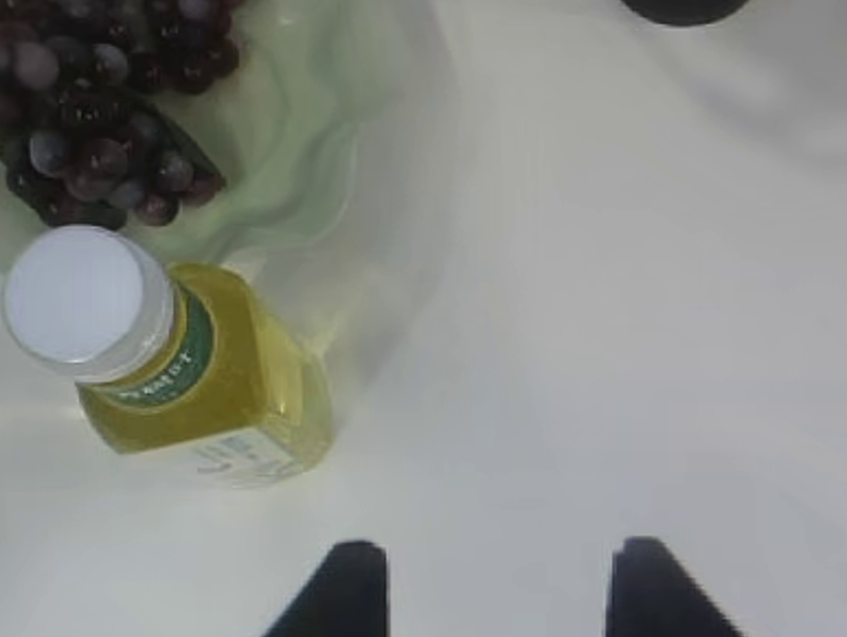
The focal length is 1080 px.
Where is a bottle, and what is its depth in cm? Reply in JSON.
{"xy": [185, 372], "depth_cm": 32.4}
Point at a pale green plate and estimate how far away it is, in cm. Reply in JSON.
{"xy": [284, 124], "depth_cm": 51.3}
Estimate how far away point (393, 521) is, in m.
0.468
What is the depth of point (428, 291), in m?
0.492
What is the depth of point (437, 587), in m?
0.460
